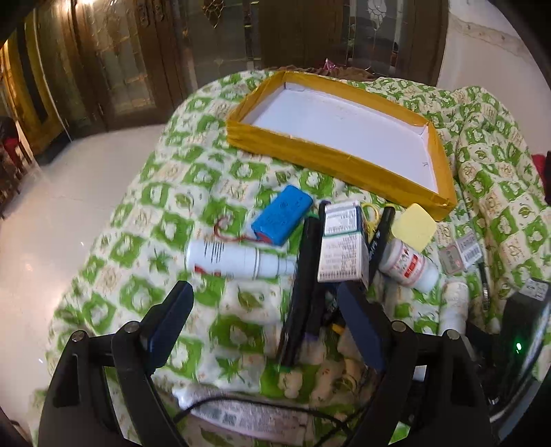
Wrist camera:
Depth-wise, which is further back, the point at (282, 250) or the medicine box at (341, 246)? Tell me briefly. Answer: The point at (282, 250) is further.
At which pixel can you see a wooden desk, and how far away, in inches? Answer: I can't find the wooden desk in this picture.
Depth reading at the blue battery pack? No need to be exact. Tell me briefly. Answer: 8 inches from the camera.
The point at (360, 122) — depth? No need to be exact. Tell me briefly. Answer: Its depth is about 12 inches.
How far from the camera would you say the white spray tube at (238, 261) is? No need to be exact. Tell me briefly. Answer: Somewhere near 7 inches.
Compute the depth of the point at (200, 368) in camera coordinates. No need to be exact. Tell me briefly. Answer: Roughly 5 inches.
